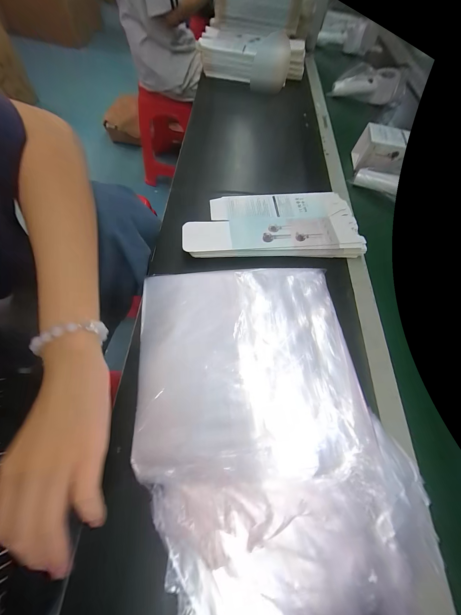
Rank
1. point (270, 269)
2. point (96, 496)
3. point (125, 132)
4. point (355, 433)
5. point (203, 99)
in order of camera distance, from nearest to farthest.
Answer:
point (96, 496) < point (355, 433) < point (270, 269) < point (203, 99) < point (125, 132)

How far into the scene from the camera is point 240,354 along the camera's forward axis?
0.816ft

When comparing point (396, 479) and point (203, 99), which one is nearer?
point (396, 479)

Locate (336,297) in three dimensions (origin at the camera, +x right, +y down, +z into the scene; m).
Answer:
(0.157, -0.016, 0.334)

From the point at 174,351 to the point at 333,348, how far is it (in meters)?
0.195

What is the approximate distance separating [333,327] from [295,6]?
0.757m

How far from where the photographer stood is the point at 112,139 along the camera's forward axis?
138.8 centimetres

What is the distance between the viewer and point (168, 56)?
809 mm

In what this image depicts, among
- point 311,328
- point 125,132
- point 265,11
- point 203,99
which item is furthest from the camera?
point 125,132

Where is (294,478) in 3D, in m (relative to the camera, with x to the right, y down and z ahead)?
(0.058, 0.154, 0.203)

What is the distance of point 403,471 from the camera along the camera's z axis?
0.762 feet

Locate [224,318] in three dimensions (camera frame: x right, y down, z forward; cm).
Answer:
(-0.7, 1.3, 27.4)

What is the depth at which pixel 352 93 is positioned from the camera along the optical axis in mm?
566

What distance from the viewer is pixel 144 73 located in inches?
35.66

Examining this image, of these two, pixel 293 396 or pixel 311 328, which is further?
pixel 311 328

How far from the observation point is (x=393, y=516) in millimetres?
217

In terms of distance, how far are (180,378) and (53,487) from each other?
12.5 cm

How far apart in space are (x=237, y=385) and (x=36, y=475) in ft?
0.557

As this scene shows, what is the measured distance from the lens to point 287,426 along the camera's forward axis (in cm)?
22.1

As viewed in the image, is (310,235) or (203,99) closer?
(310,235)

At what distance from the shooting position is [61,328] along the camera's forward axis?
0.623ft

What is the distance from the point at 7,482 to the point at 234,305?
0.778 feet

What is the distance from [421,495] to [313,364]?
159 mm
